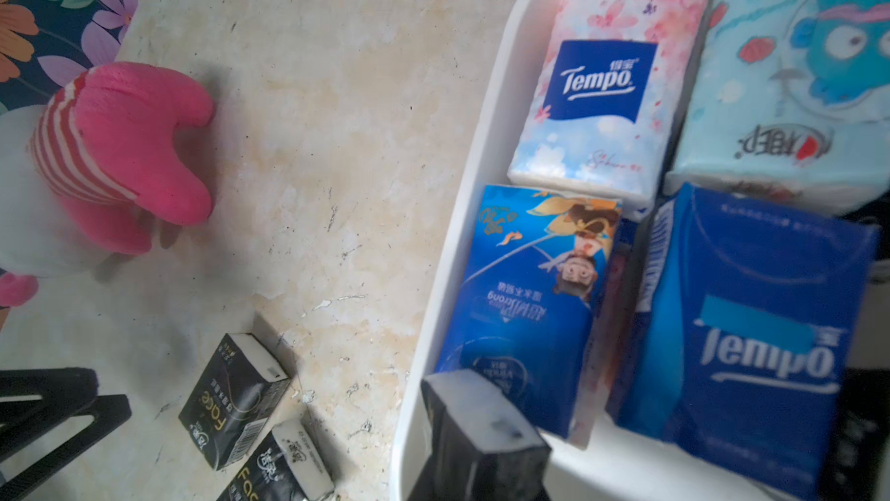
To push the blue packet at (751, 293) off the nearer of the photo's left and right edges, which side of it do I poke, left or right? Left
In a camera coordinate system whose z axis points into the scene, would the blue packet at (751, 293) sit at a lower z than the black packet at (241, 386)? Yes
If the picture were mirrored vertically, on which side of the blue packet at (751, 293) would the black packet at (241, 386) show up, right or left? Left
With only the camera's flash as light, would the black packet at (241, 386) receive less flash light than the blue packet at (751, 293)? Yes
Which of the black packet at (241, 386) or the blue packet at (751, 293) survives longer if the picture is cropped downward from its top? The black packet
